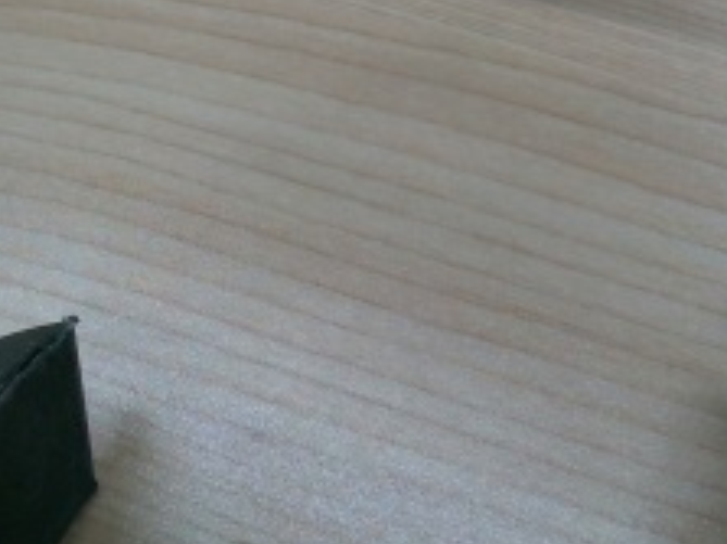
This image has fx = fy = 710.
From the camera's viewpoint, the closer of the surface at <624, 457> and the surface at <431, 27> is the surface at <624, 457>.
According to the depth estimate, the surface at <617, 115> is 12.5cm from the camera.
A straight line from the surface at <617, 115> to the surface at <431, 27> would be 3.8cm long.
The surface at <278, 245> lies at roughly 11.1cm from the camera.
